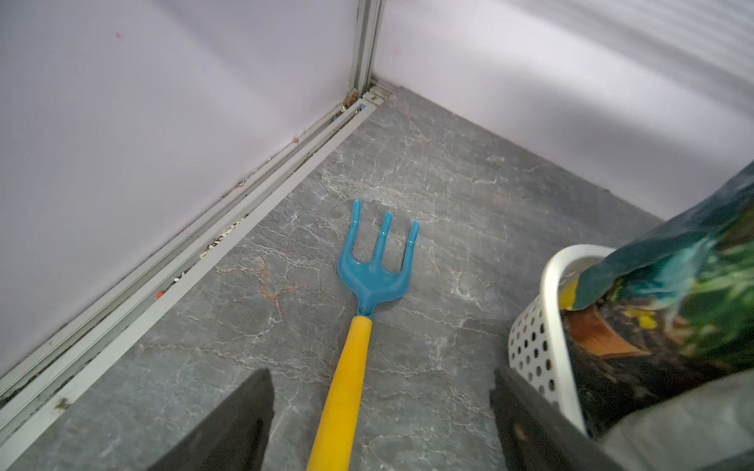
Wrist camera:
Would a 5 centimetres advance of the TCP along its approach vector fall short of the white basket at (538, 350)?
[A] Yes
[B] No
A
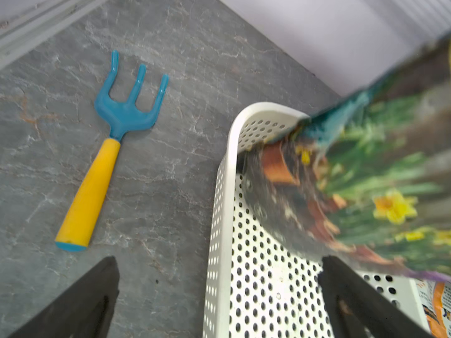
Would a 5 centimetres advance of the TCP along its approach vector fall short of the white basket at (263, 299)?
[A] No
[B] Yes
B
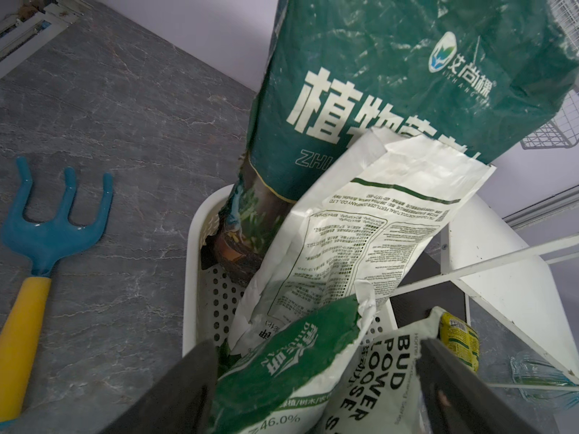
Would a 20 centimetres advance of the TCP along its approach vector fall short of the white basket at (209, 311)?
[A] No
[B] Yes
A
